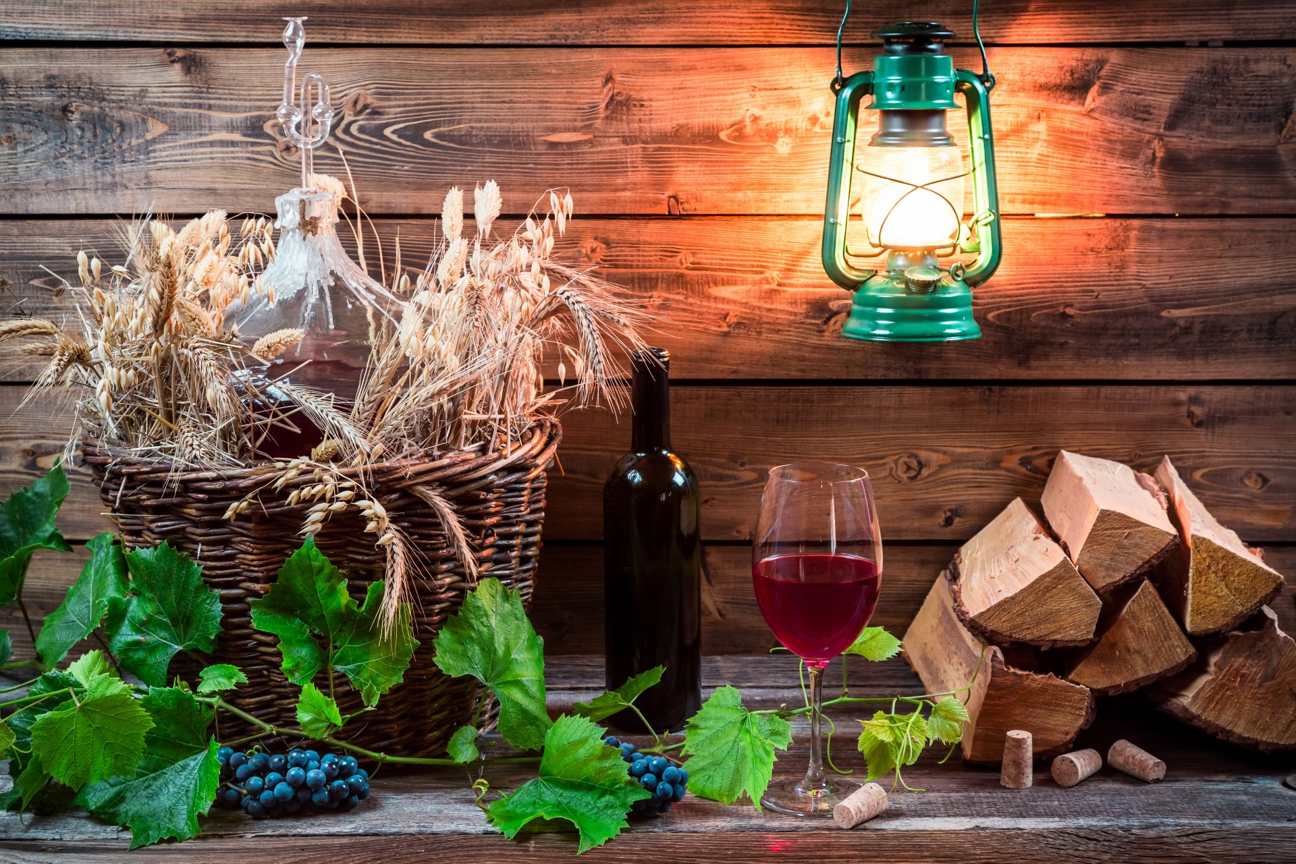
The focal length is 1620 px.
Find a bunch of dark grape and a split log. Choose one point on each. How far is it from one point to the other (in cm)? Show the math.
Bunch of dark grape: at (289, 781), depth ~ 110.6 cm
Split log: at (991, 686), depth ~ 118.5 cm
Gap across the image ~ 50.0 cm
Depth gap = 118.5 - 110.6 = 7.9 cm
Total distance = sqrt(gap across the image**2 + depth gap**2) = sqrt(50.0**2 + 7.9**2) = 50.6 cm
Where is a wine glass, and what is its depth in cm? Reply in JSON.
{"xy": [817, 592], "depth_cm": 109.6}
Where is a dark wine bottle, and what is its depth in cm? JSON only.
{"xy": [652, 559], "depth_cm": 123.6}
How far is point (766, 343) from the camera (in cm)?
141.8
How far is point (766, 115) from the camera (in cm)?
138.4
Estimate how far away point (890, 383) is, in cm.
142.8
